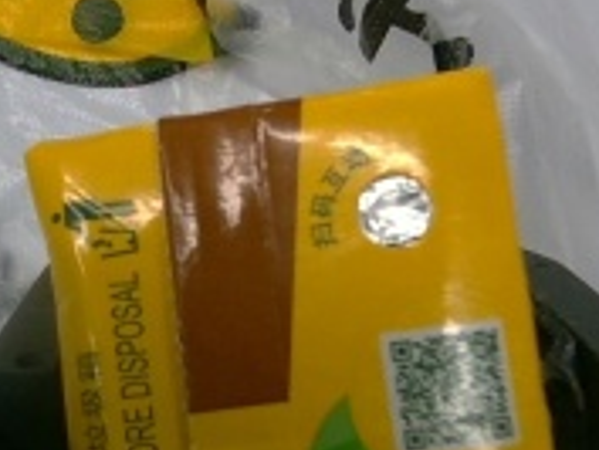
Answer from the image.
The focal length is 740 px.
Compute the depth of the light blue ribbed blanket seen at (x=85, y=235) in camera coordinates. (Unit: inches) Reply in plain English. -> The camera can't see the light blue ribbed blanket from here.
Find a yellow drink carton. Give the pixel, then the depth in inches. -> (x=326, y=394), 2.7 in
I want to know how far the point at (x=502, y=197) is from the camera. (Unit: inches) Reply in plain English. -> The z-distance from the camera to the point at (x=502, y=197) is 2.9 in.
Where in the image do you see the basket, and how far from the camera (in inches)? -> I can't find the basket in this picture.
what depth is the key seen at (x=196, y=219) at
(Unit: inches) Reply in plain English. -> I don't see any key in this image.
